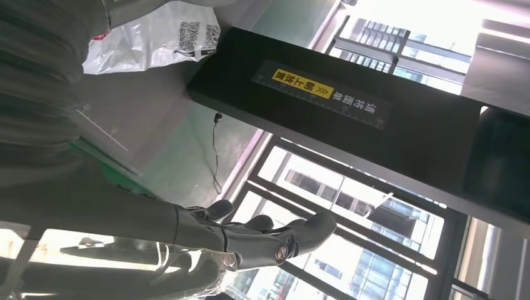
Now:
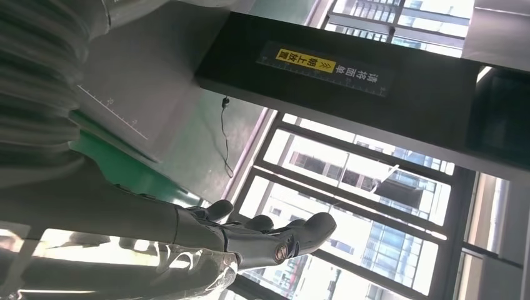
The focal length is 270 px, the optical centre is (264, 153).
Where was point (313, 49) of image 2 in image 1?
[311, 72]
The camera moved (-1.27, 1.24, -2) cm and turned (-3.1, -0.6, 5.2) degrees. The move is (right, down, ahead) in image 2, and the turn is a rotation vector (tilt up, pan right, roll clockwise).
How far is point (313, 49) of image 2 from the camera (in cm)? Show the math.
In image 1: (311, 72)
Lens distortion: small
Corrected for the turn = (311, 72) rotated by (3.1, 0.6, -5.2) degrees = (306, 51)
Disparity in x = 306 - 313 = -7 px, too small to triangulate
Depth ~ 38.6 cm
